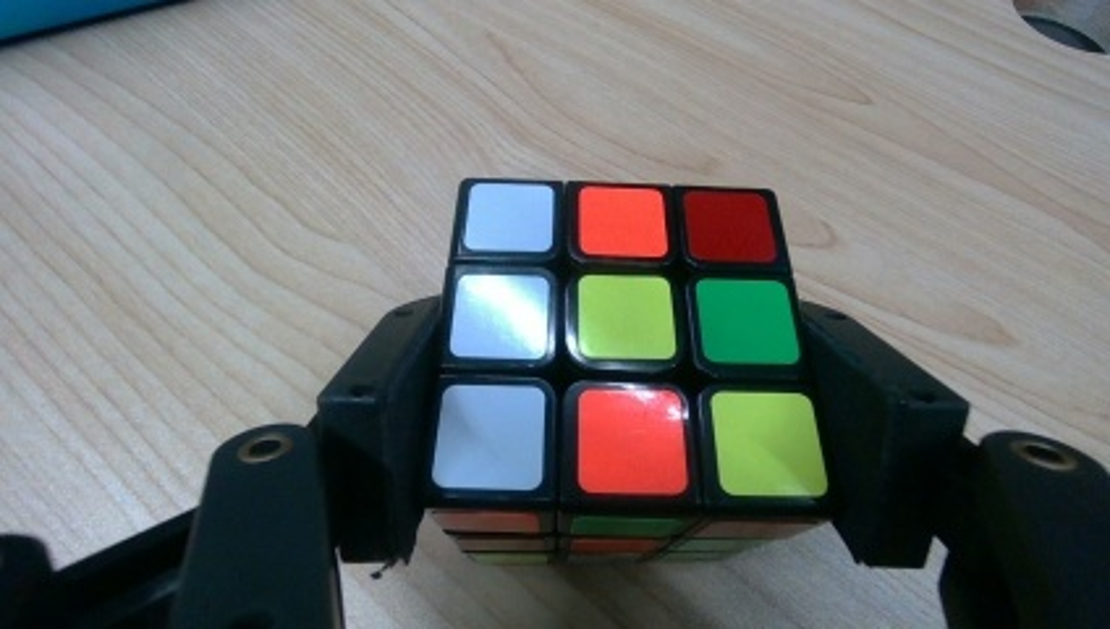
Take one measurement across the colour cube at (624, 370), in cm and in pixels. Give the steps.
Real size ≈ 4.8 cm
Edge pixels: (443, 370), (807, 370)
Size in the image = 807 - 443 = 364 px
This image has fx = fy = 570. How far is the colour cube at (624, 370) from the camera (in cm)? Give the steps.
Distance from the camera = focal length × real size / size in the image = 570 × 4.8 / 364 = 7.5 cm
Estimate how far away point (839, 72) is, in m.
0.202
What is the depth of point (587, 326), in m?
0.074
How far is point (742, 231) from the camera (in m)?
0.083
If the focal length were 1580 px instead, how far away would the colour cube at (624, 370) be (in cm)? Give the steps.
Distance from the camera = focal length × real size / size in the image = 1580 × 4.8 / 364 = 20.8 cm
